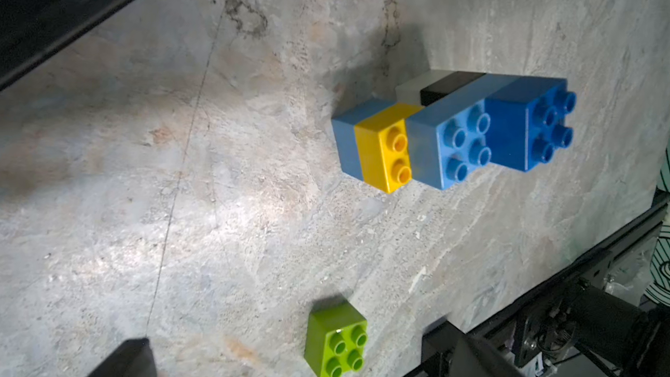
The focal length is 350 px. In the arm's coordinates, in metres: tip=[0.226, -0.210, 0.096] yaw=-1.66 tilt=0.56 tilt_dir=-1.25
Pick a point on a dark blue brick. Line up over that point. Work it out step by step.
Dark blue brick: at (525, 125)
Going straight down, the gripper lands at: (209, 225)
Error right in the picture ≈ 0.119 m
Error up in the picture ≈ 0.047 m
Picture right, in the arm's axes = (cos(yaw), sin(yaw)) = (cos(-1.66), sin(-1.66)) = (-0.089, -0.996)
Picture up, in the arm's axes = (-sin(yaw), cos(yaw)) = (0.996, -0.089)
Move = error right × picture right + error up × picture up = 0.119 × (-0.089, -0.996) + 0.047 × (0.996, -0.089) = (0.036, -0.123) m
Goal = tip + move = (0.226, -0.210) + (0.036, -0.123) = (0.262, -0.333) m
Length of the move = √(0.036² + (-0.123)²) = 0.128 m
Lined up before moving (within 0.02 m)? 0.128 ≥ 0.02, so no
